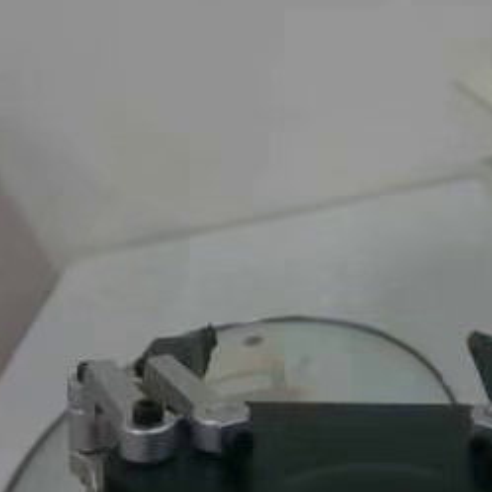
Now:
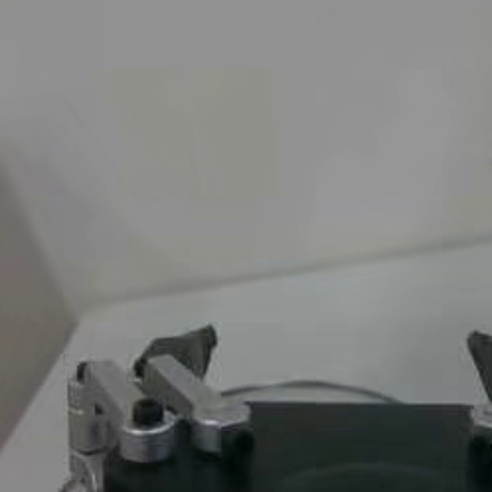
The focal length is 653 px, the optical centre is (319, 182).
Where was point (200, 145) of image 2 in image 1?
[172, 93]
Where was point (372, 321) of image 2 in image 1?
[350, 258]
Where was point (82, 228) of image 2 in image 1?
[57, 182]
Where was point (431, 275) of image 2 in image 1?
[407, 213]
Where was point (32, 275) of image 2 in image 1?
[10, 231]
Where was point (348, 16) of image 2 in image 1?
out of view
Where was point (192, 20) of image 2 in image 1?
out of view
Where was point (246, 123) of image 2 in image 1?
[217, 69]
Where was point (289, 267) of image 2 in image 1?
[267, 213]
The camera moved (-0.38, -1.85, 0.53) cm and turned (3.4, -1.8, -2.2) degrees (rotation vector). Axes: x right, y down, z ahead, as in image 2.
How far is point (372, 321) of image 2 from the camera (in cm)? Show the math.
In image 1: (350, 258)
Lens distortion: small
With the camera's turn undone = (350, 258) rotated by (-3.4, 1.8, 2.2) degrees = (367, 299)
Shift in y = 299 - 321 = -22 px
Pixels from centre = 299 - 182 = 117 px
Depth = (focal length × move down - pixels from centre × move ahead) / shift = (653 × (-1.85) - 117 × 0.53) / (-22) = (-1208.05 - 62.01) / (-22) = -1270.06 / (-22) = 57.7 cm
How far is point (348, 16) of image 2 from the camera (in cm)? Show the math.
In image 1: out of view, so can't triangulate
Estimated depth ≈ 62.8 cm
